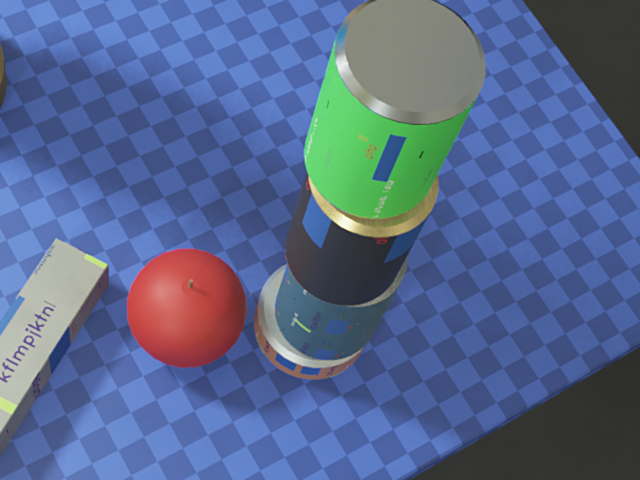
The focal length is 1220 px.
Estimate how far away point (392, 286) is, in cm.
77.1
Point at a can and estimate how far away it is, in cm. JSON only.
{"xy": [392, 105], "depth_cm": 56.5}
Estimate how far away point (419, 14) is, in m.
0.59
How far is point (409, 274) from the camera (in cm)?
93.7
